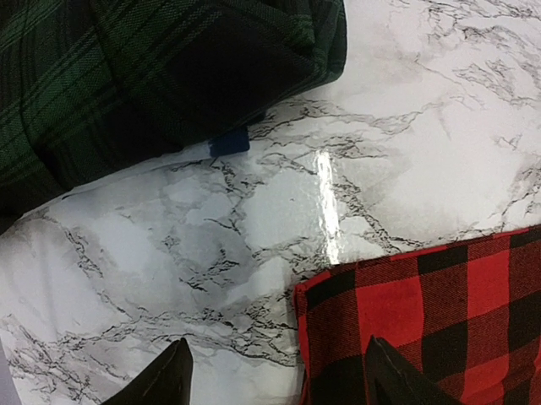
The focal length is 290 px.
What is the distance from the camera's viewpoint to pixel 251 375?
15.0 cm

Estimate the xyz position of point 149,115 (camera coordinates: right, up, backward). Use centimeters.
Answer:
(-5.2, 3.8, -10.5)

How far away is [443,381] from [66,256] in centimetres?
26.7

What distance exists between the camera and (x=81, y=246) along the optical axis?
6.19 inches

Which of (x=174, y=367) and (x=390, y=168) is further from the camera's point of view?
(x=390, y=168)

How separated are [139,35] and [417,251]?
0.579 feet

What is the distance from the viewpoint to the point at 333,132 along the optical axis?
0.16m

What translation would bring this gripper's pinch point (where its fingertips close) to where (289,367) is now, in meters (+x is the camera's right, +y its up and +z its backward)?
(0.007, -0.041, -0.057)

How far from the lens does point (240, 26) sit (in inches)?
3.62

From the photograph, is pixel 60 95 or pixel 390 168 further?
pixel 390 168

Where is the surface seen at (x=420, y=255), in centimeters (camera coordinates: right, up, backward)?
(8.5, -2.8, -15.1)

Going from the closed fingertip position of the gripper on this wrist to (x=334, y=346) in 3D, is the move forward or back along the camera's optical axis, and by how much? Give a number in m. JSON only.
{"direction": "forward", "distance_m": 0.050}

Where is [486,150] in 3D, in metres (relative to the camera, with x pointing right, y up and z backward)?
(0.146, 0.040, -0.158)

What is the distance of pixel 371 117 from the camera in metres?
0.16

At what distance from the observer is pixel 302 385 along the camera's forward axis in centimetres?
14.9

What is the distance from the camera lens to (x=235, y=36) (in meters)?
0.09

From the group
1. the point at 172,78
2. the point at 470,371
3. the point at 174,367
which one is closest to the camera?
the point at 174,367

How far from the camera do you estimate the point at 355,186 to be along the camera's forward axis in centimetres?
15.7

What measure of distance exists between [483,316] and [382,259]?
89 millimetres

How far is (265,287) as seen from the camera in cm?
15.4

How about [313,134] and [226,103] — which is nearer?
[226,103]

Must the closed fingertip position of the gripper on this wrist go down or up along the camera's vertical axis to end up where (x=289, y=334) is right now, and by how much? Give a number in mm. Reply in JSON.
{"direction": "down", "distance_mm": 19}

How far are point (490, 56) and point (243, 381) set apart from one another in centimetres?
30.0

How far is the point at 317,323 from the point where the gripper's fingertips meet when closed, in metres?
0.06

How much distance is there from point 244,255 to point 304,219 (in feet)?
0.13

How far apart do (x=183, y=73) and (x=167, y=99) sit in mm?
12

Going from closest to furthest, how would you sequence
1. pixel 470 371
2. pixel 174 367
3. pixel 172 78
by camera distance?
pixel 174 367 → pixel 172 78 → pixel 470 371
